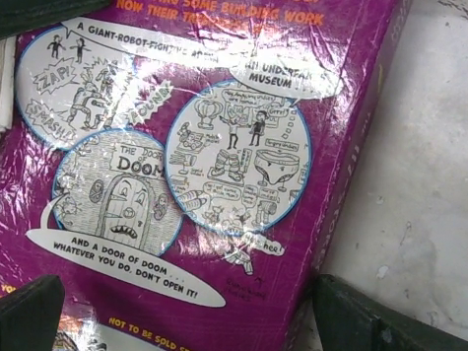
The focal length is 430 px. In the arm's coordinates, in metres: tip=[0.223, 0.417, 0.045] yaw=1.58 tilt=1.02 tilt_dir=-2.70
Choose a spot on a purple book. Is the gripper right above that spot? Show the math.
Purple book: at (159, 189)
Spot straight below the gripper: (184, 282)
Error right in the picture ~ -0.005 m
Error up in the picture ~ 0.032 m
Picture right, in the arm's axes = (cos(yaw), sin(yaw)) = (cos(1.58), sin(1.58)) = (-0.009, 1.000)
Picture up, in the arm's axes = (-sin(yaw), cos(yaw)) = (-1.000, -0.009)
Move = error right * picture right + error up * picture up = -0.005 * (-0.009, 1.000) + 0.032 * (-1.000, -0.009) = (-0.032, -0.005) m
Goal = tip + move = (0.223, 0.417) + (-0.032, -0.005) = (0.191, 0.412) m
Distance to move = sqrt((-0.032)**2 + (-0.005)**2) = 0.032 m
Lined up (within 0.02 m)? 0.032 >= 0.02, so no
